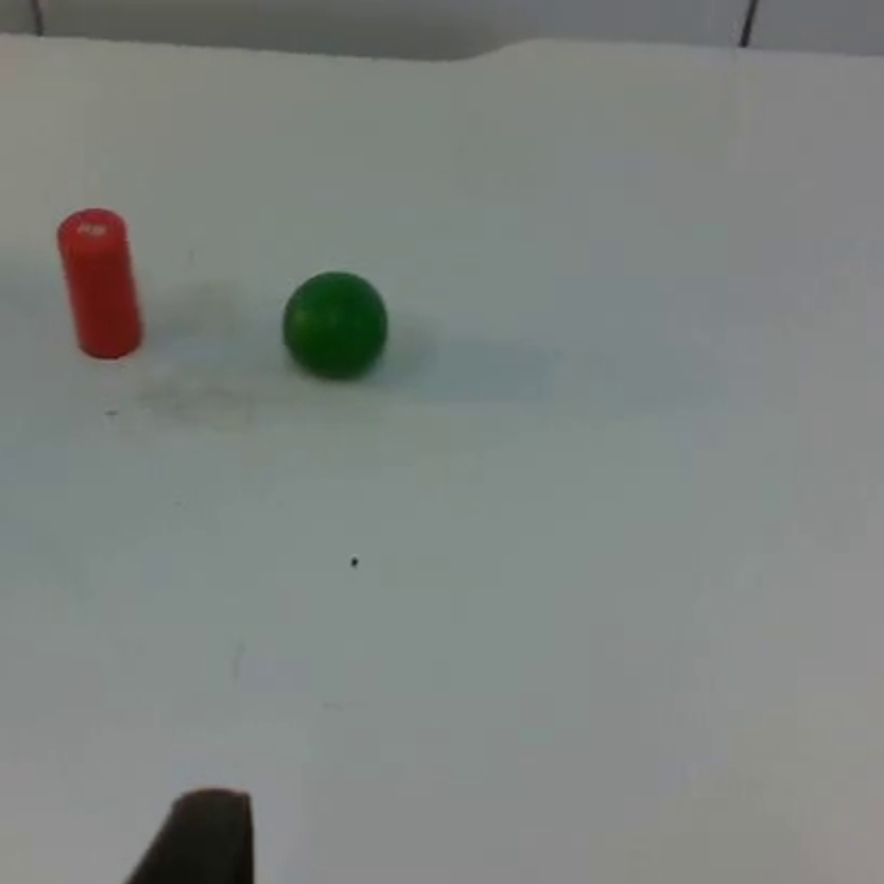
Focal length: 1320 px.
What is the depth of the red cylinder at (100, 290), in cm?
56.3
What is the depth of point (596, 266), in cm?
60.8
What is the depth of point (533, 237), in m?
0.623
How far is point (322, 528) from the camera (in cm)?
51.2
